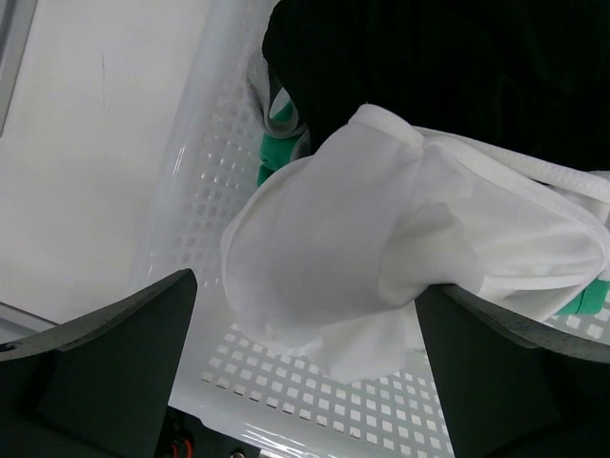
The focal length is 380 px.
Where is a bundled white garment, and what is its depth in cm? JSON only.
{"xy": [396, 210], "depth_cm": 12.8}
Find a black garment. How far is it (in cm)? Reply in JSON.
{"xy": [509, 73], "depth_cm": 16.1}
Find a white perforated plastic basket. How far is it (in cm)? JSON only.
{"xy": [268, 400], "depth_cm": 21.7}
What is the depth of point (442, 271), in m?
0.13
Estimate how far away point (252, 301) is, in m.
0.16
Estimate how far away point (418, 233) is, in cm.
12.8
